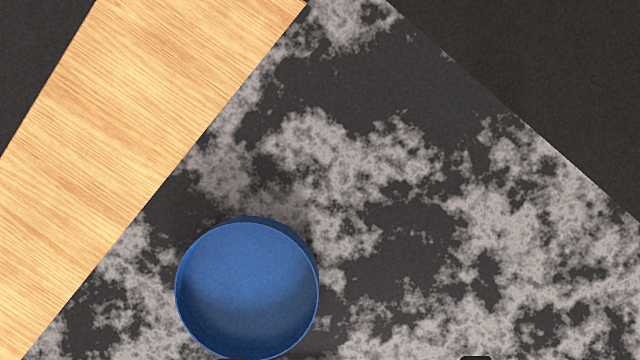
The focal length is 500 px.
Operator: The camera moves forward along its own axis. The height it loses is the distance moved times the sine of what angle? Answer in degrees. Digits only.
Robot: 82
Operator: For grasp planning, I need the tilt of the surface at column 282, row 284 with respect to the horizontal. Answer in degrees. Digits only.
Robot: 0
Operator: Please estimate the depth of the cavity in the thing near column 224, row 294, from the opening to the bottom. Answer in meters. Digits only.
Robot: 0.019
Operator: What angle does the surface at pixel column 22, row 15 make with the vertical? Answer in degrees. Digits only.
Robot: 90
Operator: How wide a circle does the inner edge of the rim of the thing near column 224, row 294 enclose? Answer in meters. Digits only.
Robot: 0.105
